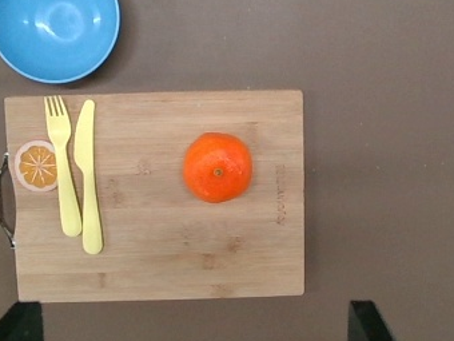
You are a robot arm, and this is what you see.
Input: Sighting down the gripper, is the orange @ <218, 161> within 1 inch of that line?
Output: Yes.
Input: How far across, left or right, is the wooden cutting board @ <174, 245> from the jaws?
Output: Approximately 2.1 inches left.
Input: Along the approach vector, what's the offset from the TCP to the wooden cutting board @ <174, 245>?
Output: The wooden cutting board @ <174, 245> is 16.3 inches ahead.
Input: Measured only along the gripper's pointing direction, how far away from the fingertips is the orange @ <218, 161>?
Output: Roughly 14.0 inches.
